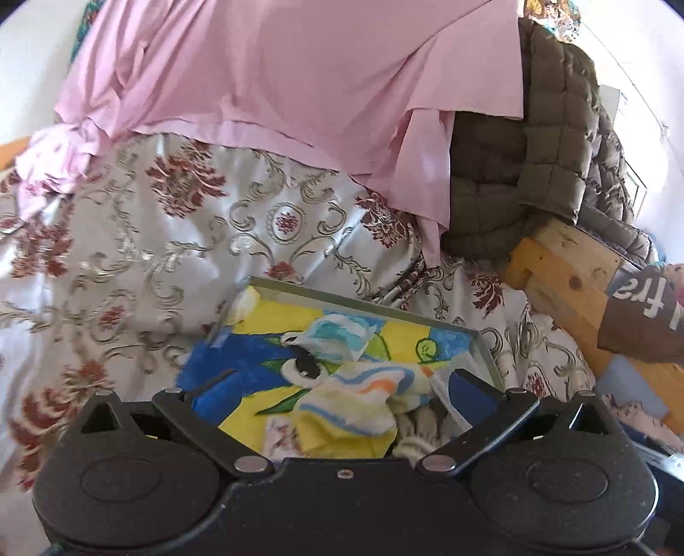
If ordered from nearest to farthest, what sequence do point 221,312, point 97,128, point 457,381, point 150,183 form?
point 457,381 < point 221,312 < point 150,183 < point 97,128

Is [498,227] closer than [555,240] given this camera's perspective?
No

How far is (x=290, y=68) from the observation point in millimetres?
651

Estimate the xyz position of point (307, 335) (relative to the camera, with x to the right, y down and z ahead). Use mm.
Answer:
(-42, 44, 342)

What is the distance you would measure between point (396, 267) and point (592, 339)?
0.353m

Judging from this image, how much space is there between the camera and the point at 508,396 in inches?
3.65

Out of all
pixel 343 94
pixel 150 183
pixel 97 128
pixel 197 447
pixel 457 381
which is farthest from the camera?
pixel 343 94

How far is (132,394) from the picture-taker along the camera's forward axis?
9.96 inches

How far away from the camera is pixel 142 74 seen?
52.9 cm

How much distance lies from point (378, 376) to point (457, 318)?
0.876 ft

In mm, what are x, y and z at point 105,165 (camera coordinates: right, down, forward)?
(-440, -237, 426)

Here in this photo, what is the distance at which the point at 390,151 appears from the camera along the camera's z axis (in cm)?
70.4

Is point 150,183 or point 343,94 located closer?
point 150,183

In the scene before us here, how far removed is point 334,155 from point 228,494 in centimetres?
78.8

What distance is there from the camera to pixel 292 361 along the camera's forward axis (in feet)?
1.144

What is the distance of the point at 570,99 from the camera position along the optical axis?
1.361ft

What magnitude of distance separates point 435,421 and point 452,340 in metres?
0.177

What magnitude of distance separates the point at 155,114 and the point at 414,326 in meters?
0.756

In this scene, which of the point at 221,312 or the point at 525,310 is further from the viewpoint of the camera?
the point at 525,310

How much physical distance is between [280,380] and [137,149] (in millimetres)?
494

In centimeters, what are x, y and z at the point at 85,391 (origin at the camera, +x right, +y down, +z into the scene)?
(-25.2, 9.3, 22.2)

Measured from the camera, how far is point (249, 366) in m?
0.326

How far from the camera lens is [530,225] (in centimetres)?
55.8
